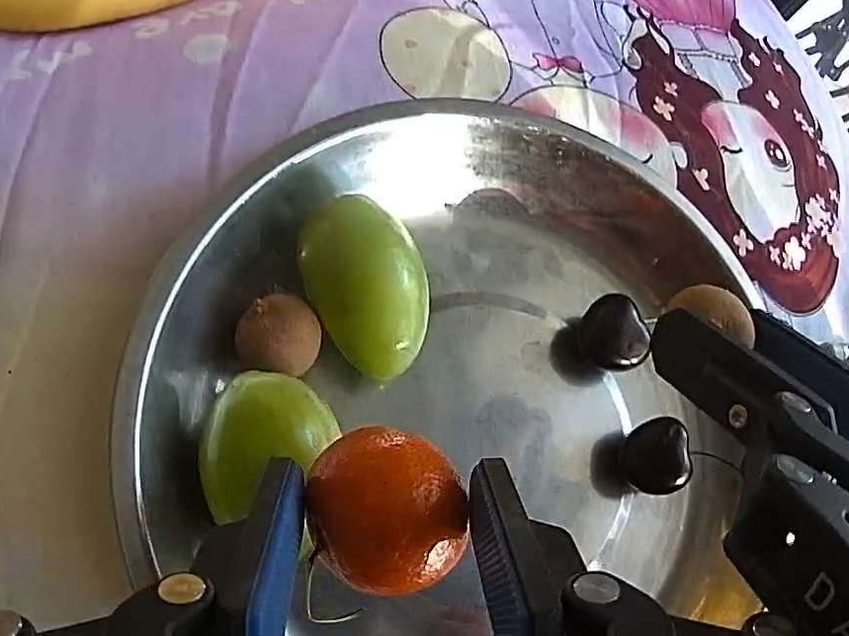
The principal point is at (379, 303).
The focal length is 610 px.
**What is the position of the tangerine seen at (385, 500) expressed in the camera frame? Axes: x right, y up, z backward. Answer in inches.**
(0.0, -1.4, -4.5)

